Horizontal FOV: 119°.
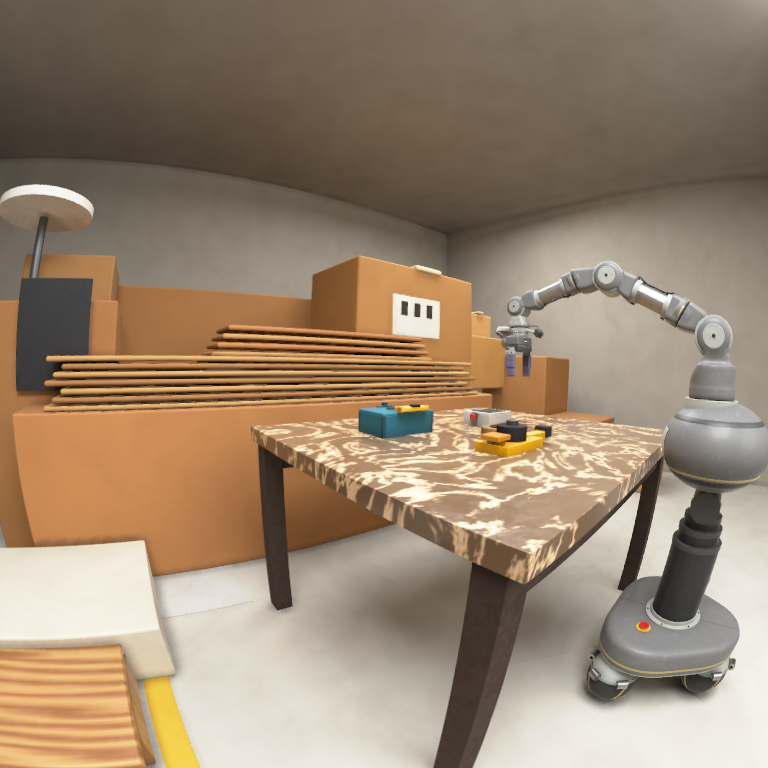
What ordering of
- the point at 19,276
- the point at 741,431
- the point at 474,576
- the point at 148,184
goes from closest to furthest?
the point at 474,576 < the point at 741,431 < the point at 19,276 < the point at 148,184

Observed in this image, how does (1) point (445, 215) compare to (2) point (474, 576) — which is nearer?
(2) point (474, 576)

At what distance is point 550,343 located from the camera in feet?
13.326

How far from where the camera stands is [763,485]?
2.052m

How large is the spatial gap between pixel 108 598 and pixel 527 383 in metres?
3.429

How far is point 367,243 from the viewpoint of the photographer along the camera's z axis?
4.455 metres

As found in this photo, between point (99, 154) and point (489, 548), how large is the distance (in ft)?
13.816

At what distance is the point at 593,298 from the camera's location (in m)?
3.587

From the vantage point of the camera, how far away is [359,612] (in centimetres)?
128.5

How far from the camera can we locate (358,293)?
2.280 meters

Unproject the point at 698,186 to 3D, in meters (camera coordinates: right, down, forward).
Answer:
(3.209, -2.015, 2.417)

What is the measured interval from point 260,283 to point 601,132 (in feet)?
11.783

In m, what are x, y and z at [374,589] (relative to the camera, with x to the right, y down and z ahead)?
(-0.042, 0.905, 1.460)

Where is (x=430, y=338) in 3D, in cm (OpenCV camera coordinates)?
(34.0, -33.3, 268.0)

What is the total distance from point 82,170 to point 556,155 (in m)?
4.567

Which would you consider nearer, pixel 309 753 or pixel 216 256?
pixel 309 753

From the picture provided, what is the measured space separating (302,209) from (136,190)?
74.43 inches

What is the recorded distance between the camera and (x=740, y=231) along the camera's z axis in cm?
215.1

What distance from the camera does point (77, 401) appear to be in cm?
114.5

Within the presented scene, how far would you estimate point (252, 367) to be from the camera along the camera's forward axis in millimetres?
1678

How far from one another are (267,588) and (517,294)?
167.09 inches

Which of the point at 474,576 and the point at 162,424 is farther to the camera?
the point at 162,424

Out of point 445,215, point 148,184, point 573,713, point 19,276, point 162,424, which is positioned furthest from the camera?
point 445,215
